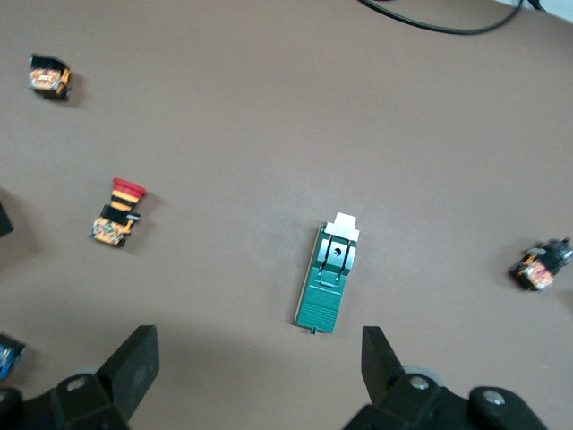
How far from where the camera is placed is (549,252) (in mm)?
431

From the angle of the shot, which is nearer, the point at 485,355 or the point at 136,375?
the point at 136,375

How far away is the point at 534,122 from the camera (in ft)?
1.582

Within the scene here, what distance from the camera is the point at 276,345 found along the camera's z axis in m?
0.414

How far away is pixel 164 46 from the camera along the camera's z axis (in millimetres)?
459

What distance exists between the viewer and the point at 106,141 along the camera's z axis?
434mm

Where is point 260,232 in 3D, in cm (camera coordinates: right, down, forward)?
(-3.5, 1.7, 43.2)

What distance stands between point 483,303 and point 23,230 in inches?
22.61

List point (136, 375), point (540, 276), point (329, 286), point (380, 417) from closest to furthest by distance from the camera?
point (380, 417) → point (136, 375) → point (329, 286) → point (540, 276)

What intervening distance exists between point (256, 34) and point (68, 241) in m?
0.360

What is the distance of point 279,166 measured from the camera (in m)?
0.447

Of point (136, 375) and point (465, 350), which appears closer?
point (136, 375)

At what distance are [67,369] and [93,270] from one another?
114 millimetres

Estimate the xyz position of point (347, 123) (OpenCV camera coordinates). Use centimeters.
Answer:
(7.8, -12.7, 46.2)

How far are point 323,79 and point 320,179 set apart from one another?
0.140 metres

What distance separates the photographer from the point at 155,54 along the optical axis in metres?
0.456

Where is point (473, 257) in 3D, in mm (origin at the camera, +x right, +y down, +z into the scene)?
(239, 50, 447)

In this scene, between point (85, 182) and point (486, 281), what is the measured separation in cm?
52.1

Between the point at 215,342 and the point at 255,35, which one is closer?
the point at 215,342

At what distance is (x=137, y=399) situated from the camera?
130 millimetres

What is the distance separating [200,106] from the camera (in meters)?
0.450

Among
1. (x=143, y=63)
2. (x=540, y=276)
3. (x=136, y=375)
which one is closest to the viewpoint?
(x=136, y=375)

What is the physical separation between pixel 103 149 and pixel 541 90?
603 millimetres
